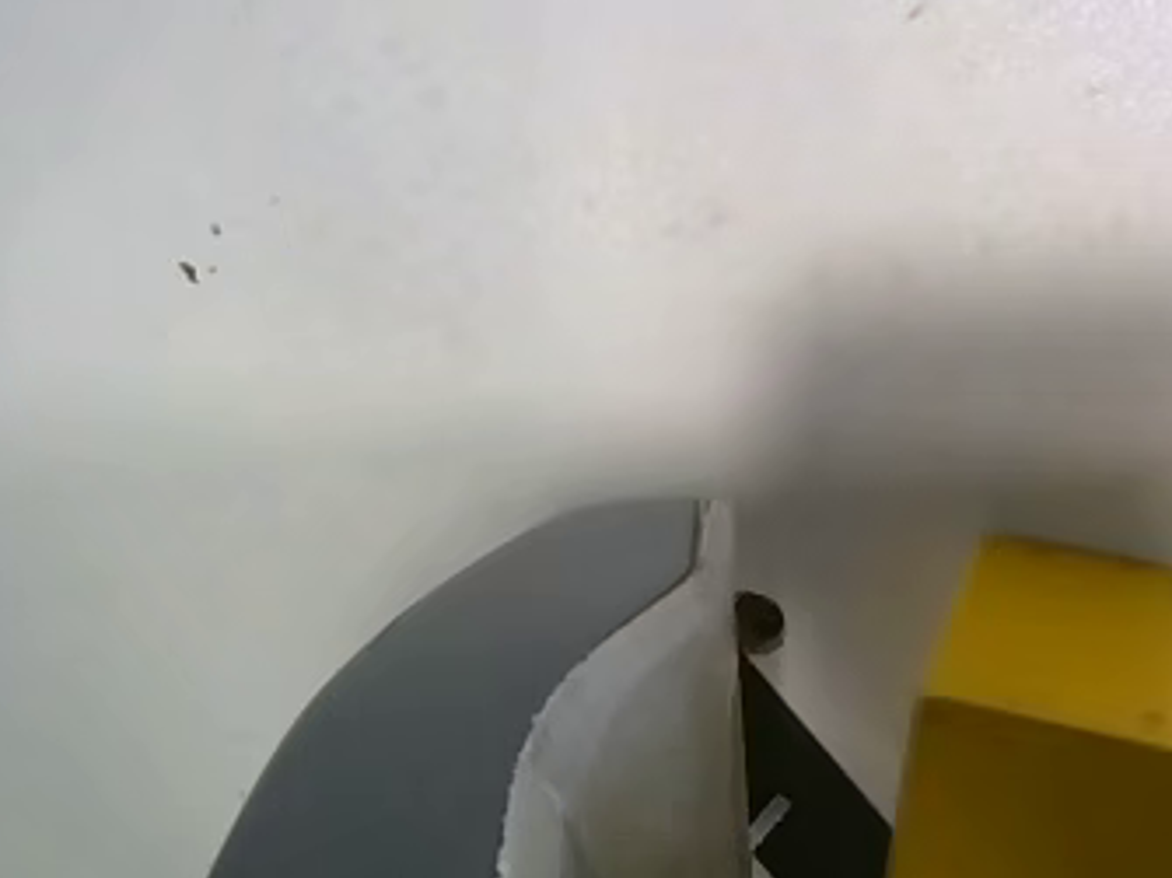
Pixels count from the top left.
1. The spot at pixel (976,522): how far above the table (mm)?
0
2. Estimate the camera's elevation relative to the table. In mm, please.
151
